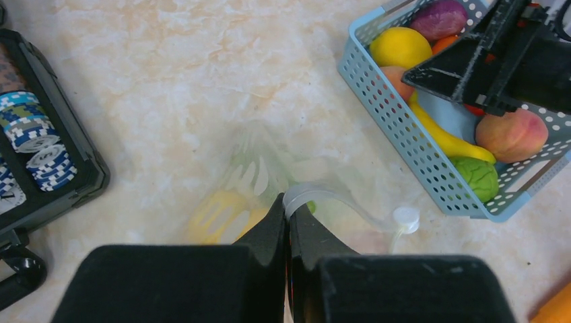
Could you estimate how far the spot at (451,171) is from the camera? 335 mm, roughly.
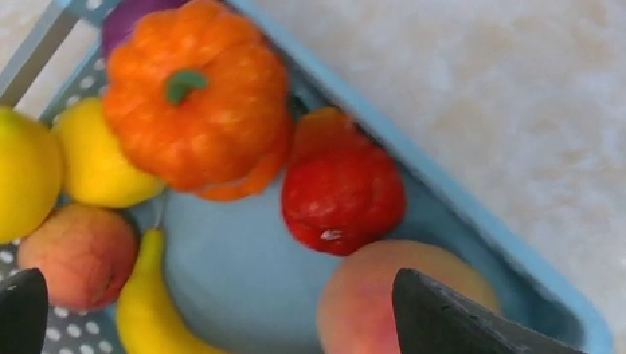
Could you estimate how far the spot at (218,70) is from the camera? 230 mm, roughly.
